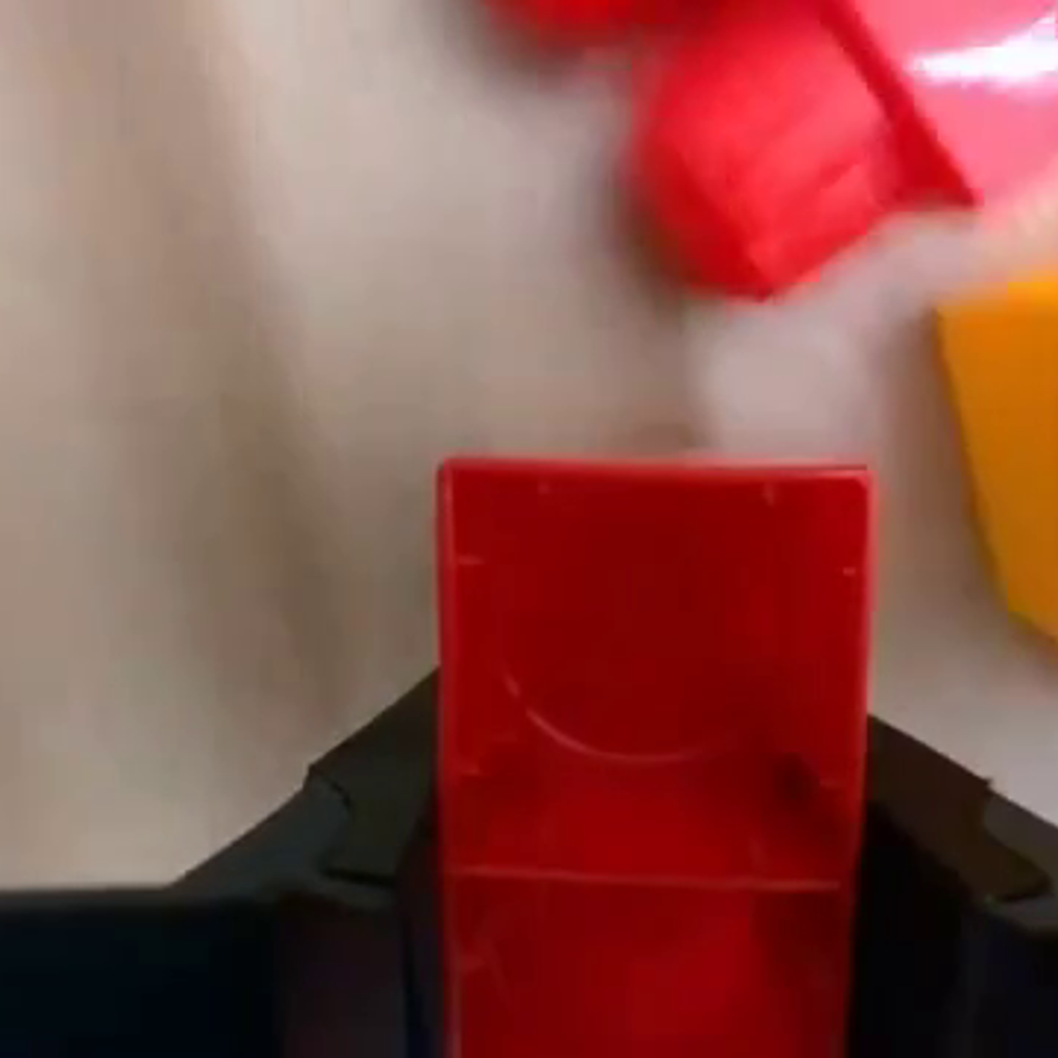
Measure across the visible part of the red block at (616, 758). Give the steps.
Real size ≈ 3.4 cm
Edge pixels: (435, 755), (864, 764)
Size in pixels = √((864 - 435)² + (764 - 755)²) = 429 px
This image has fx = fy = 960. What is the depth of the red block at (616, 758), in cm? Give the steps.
Distance = focal length × real size / size in pixels = 960 × 3.4 / 429 = 7.6 cm
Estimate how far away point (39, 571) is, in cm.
12.5
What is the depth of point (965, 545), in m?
0.121
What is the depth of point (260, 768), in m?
0.129
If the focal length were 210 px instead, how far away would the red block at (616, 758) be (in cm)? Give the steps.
Distance = focal length × real size / size in pixels = 210 × 3.4 / 429 = 1.7 cm
